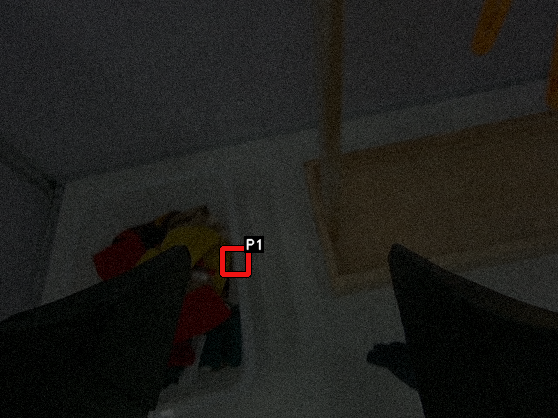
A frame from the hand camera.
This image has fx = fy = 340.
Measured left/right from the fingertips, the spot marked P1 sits 69 mm to the left.
